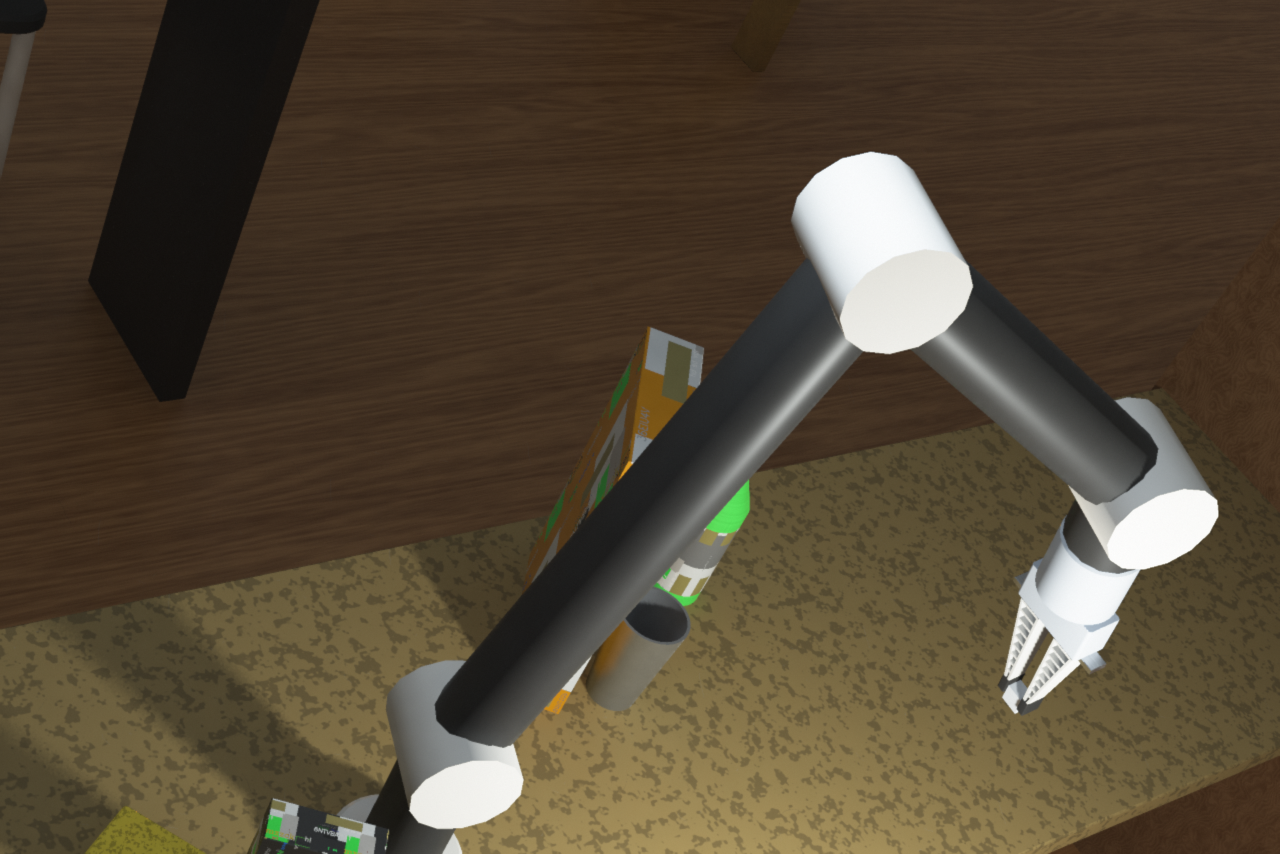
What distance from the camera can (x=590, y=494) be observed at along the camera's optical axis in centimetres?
181.7

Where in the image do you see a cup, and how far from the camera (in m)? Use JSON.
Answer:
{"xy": [637, 650], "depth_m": 1.861}

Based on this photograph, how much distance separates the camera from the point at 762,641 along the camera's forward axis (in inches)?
81.79

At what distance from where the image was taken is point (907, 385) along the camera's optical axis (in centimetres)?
368.2

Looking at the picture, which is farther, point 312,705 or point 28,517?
point 28,517

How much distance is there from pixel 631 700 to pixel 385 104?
2.01 m

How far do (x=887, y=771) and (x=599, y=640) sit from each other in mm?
624

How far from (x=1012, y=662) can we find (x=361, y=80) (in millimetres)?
2293

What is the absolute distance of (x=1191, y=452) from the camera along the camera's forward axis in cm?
266.2

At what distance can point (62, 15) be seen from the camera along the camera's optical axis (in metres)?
3.50

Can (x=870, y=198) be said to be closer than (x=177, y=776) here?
Yes

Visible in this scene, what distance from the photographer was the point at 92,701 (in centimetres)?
170.4

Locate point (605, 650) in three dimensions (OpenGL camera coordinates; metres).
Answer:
(-0.032, -0.208, -1.891)

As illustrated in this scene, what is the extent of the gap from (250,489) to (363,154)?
89.3 cm

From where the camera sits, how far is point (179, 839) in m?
1.61

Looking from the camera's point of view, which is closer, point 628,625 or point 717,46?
point 628,625

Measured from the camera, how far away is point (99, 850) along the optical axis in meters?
1.57

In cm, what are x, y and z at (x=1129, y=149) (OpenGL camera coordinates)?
(114.5, 64.9, -475.3)
